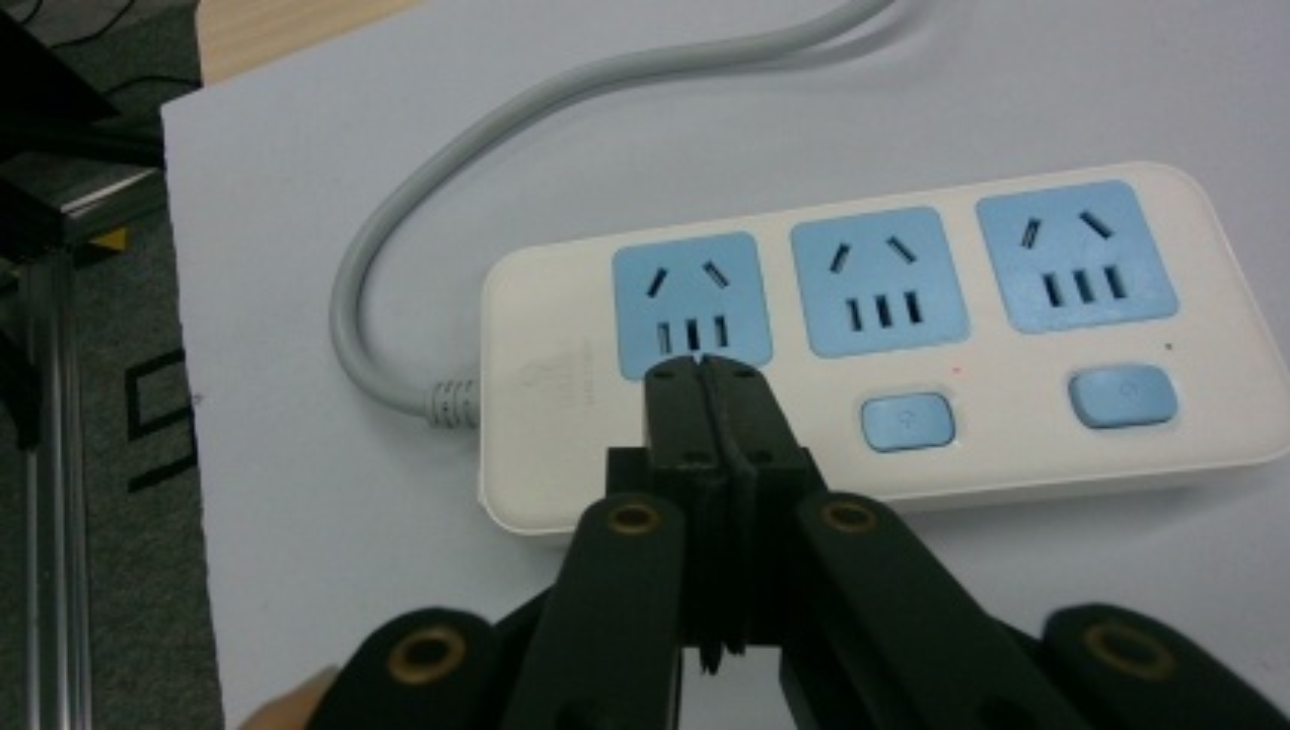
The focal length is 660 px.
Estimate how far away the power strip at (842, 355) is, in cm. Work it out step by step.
True size ≈ 16.4 cm
Opposite edges: (486, 391), (1258, 314)
Apparent size = √((1258 - 486)² + (391 - 314)²) = 776 px
Distance = focal length · true size / apparent size = 660 · 16.4 / 776 = 13.9 cm
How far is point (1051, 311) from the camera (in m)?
0.140
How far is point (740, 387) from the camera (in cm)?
9.9
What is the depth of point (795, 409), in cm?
14.1
